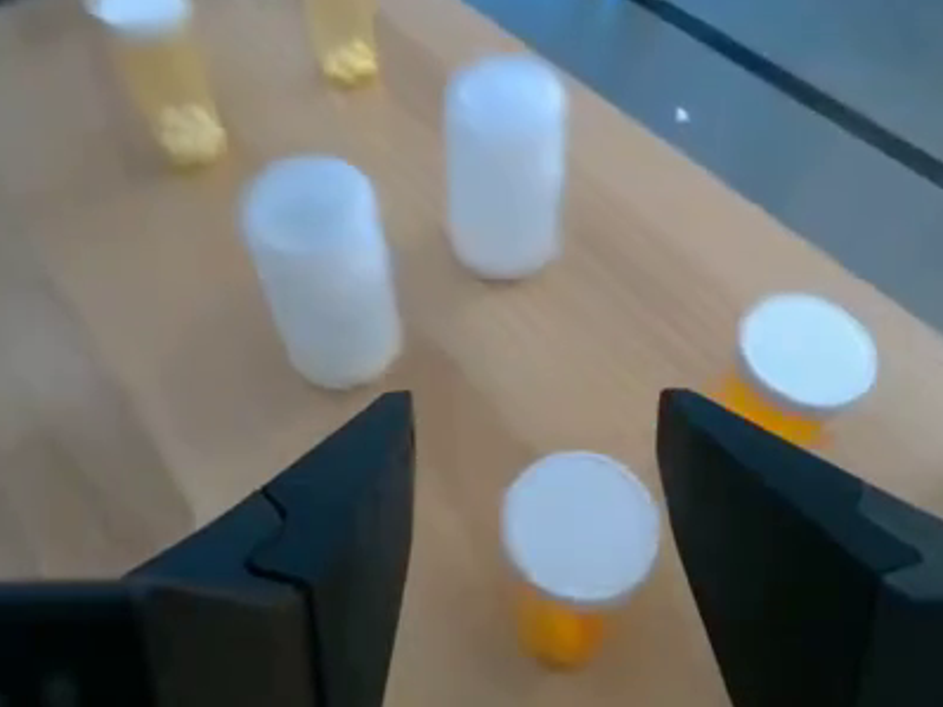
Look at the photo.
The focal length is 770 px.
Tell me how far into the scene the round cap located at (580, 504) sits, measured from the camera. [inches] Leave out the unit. 5.3
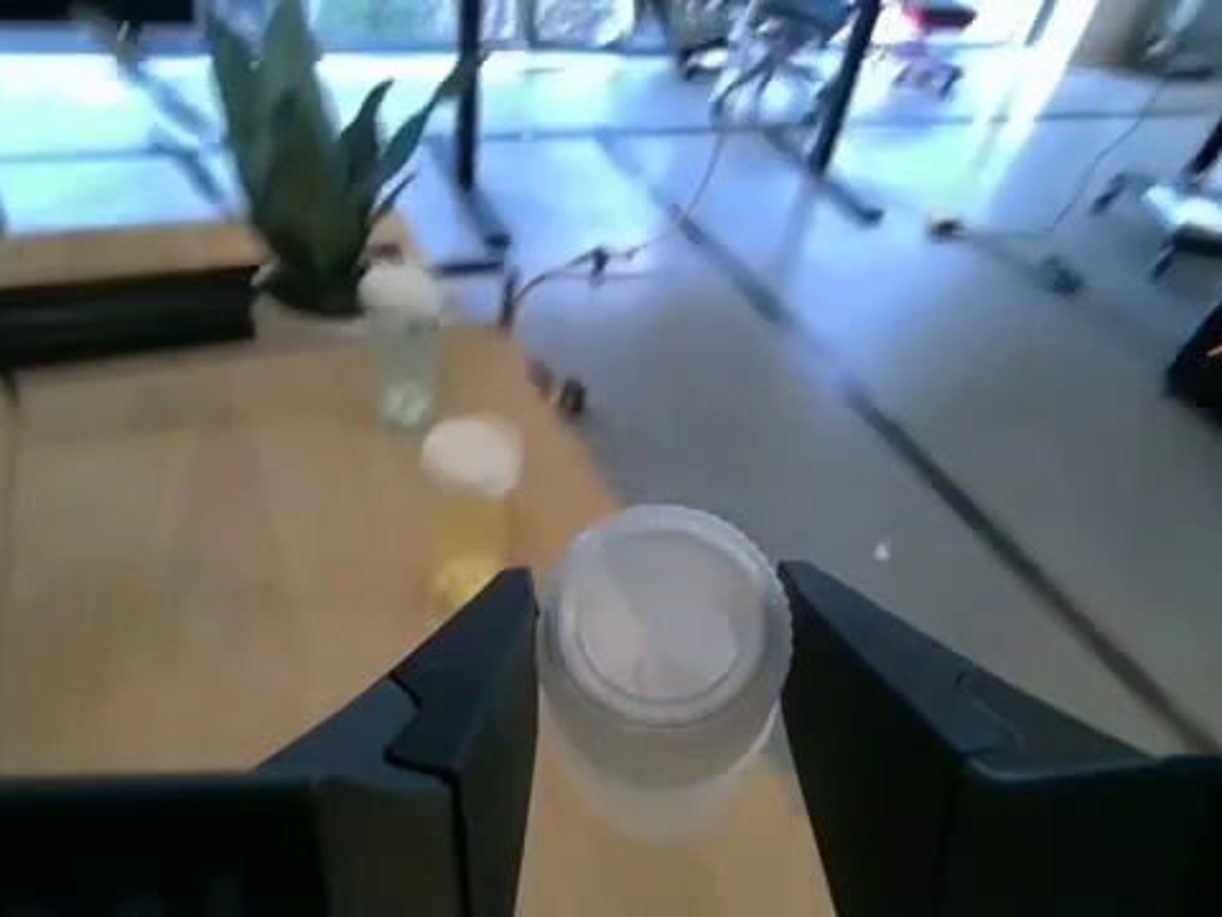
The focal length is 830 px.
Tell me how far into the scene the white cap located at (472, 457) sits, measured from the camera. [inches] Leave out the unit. 9.0
